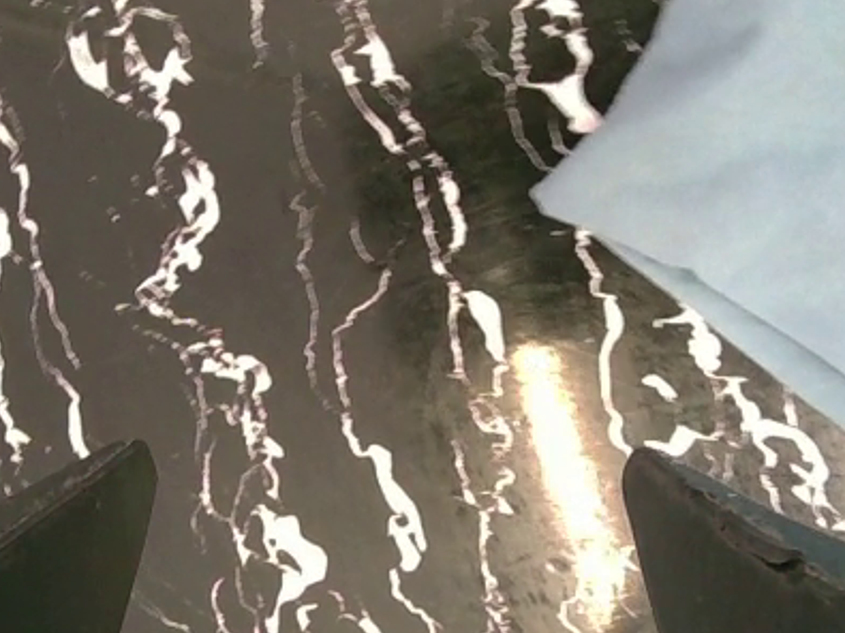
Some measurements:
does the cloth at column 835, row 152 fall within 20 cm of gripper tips Yep.
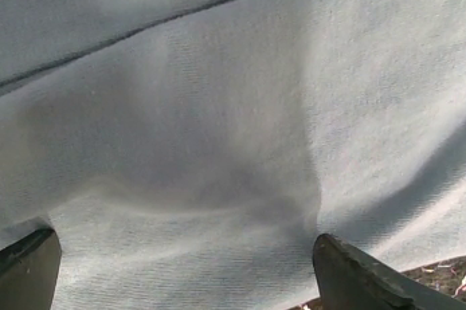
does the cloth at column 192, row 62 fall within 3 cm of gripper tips Nope.
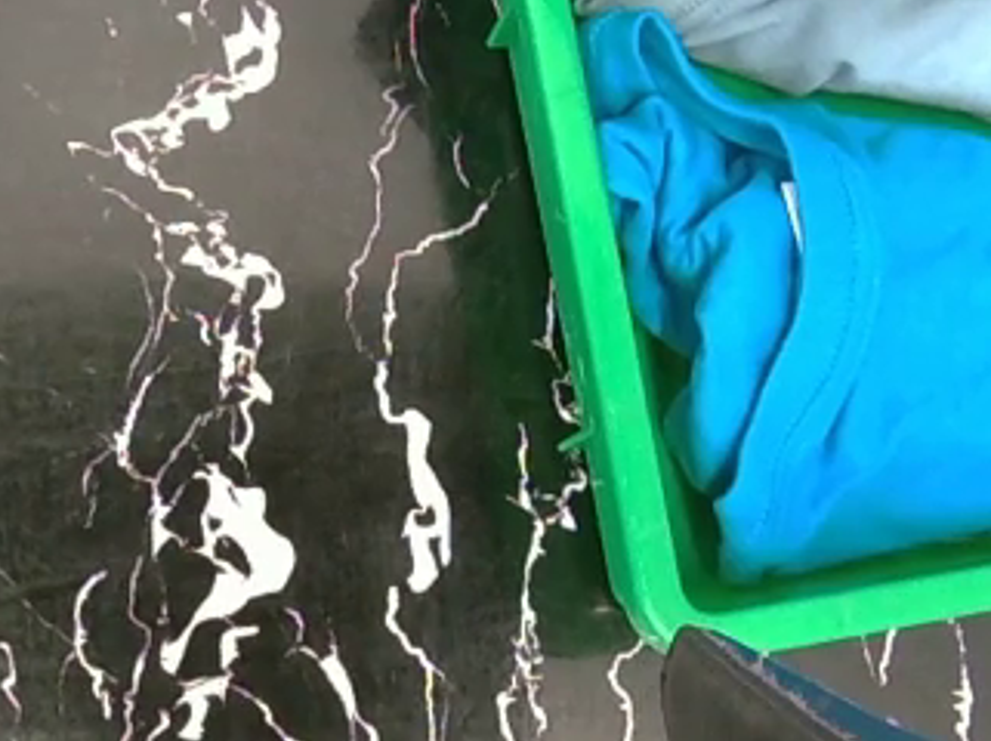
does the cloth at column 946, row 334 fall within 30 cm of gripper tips Yep.
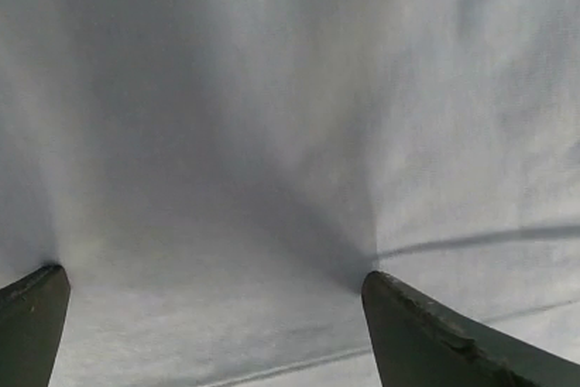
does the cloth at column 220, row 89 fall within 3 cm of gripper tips Nope.
